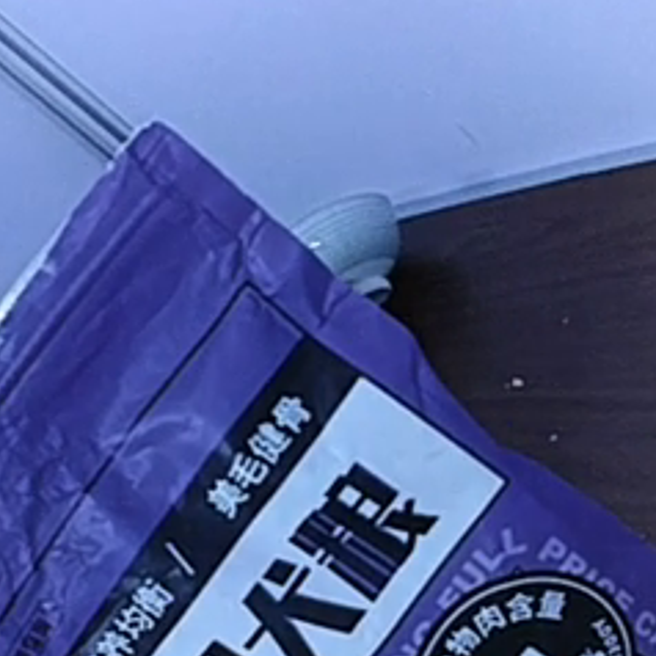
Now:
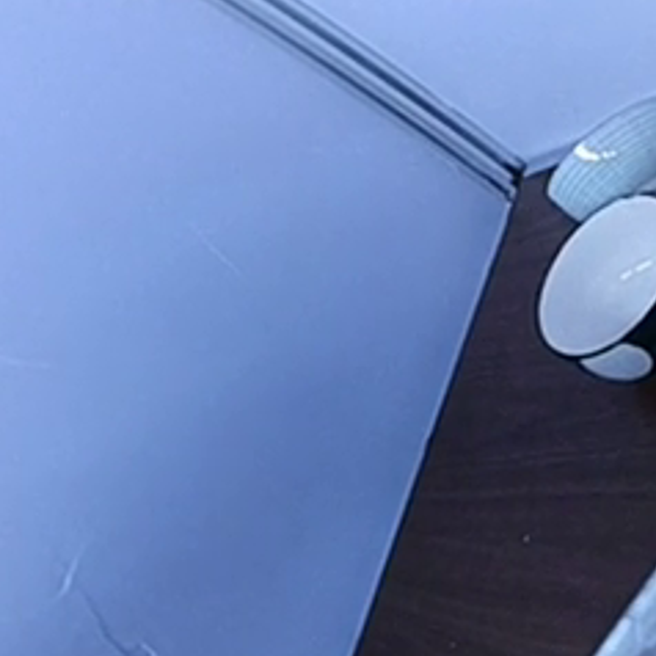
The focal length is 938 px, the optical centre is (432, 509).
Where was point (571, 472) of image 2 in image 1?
hidden
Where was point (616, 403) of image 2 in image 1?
hidden
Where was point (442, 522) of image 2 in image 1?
hidden
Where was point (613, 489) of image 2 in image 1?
hidden
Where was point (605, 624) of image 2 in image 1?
out of view
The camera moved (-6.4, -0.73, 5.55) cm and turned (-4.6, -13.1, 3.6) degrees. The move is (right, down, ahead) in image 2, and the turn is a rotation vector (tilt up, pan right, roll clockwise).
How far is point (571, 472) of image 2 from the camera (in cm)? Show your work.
In image 1: hidden, so can't triangulate
Depth by eye ≈ 58.7 cm
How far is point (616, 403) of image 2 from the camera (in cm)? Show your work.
In image 1: hidden, so can't triangulate
Depth by eye ≈ 57.9 cm
